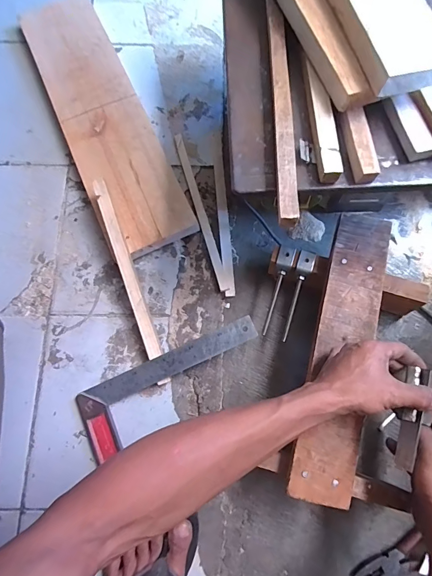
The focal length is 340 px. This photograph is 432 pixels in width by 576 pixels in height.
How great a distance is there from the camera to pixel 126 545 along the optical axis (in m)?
0.266

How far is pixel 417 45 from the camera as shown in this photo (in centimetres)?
36.0

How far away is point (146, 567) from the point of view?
0.456 meters

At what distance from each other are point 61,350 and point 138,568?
340mm

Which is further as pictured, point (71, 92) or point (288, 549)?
point (71, 92)

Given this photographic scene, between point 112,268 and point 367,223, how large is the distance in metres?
0.429

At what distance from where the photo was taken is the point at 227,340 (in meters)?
0.534

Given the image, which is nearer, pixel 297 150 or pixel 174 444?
pixel 174 444

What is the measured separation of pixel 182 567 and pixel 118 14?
103.9 centimetres

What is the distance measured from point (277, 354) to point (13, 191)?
575 mm

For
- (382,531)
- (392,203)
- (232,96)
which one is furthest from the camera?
(392,203)

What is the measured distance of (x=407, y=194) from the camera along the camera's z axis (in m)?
0.649

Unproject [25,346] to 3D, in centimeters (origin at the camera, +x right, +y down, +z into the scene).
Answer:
(-31.7, 9.9, 57.5)

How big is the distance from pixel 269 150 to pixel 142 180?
0.297 m

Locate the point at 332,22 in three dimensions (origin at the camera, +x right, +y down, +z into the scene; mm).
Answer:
(131, -296, 395)

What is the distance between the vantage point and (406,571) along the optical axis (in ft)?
1.517

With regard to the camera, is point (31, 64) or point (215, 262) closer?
point (215, 262)

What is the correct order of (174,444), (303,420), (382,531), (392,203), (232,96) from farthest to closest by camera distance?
(392,203) > (382,531) > (232,96) > (303,420) > (174,444)

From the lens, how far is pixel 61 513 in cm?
25.1

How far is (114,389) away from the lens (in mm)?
544

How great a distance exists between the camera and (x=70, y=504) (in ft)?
0.842

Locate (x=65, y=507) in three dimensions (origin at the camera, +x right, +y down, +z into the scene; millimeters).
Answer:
(-114, 167, 256)

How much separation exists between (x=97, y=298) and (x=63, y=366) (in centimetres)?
12.4
